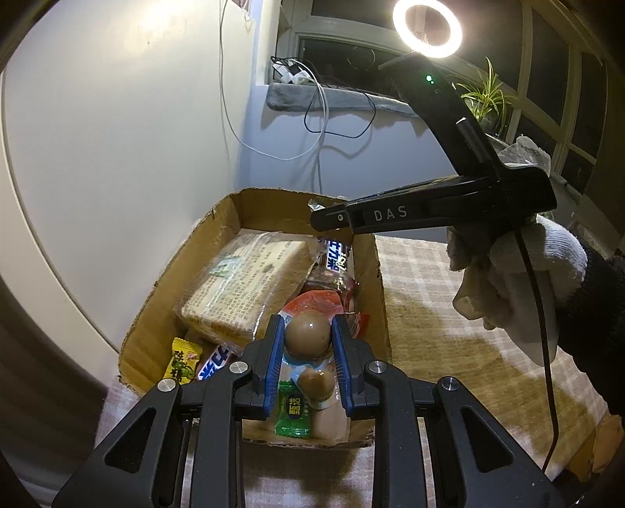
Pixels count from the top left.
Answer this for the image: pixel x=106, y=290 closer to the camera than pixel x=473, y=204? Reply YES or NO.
NO
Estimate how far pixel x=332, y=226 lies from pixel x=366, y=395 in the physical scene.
approx. 141mm
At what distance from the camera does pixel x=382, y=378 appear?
approx. 72mm
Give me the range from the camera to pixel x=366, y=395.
approx. 70mm
